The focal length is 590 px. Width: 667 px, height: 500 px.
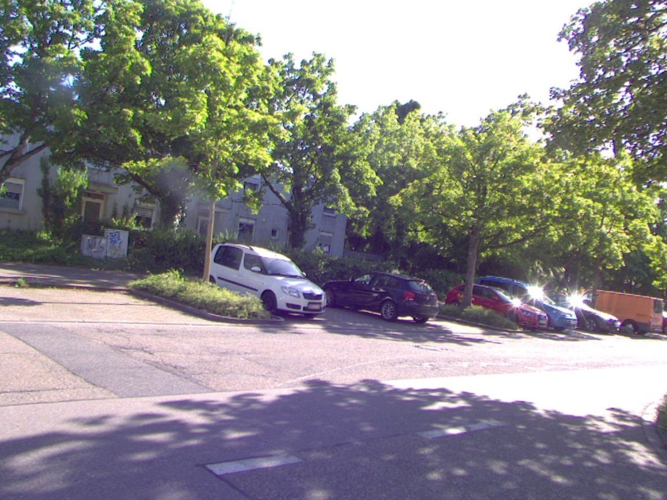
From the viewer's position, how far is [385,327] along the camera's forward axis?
16590 mm

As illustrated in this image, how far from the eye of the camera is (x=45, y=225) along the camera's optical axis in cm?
2885

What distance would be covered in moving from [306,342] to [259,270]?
14.2 ft

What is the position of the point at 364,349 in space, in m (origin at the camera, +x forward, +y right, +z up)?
(11.38, 0.59, -1.83)

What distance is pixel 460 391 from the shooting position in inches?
322

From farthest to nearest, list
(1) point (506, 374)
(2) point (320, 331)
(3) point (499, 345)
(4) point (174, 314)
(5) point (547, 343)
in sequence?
(5) point (547, 343), (3) point (499, 345), (2) point (320, 331), (4) point (174, 314), (1) point (506, 374)

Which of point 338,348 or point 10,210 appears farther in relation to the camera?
point 10,210

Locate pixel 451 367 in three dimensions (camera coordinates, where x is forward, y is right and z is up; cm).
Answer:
(1033, 204, -197)

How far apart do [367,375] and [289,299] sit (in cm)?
637

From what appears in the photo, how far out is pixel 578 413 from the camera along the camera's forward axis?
784 cm

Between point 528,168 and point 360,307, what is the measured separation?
7551 millimetres

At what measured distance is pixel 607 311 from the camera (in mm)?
31625

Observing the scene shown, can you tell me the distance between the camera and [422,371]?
9.52 m

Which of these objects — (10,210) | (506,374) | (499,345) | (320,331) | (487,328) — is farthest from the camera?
(10,210)

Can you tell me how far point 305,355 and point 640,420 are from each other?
488cm

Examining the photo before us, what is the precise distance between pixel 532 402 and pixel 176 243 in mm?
16379

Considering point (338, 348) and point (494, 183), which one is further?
point (494, 183)

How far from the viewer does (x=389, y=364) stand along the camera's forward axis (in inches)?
384

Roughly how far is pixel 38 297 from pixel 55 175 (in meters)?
18.7

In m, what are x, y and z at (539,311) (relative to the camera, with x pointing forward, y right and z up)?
(22.91, 7.88, -2.29)

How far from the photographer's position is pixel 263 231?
3808 centimetres

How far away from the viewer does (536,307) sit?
2462 centimetres

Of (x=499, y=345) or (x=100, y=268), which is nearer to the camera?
(x=499, y=345)
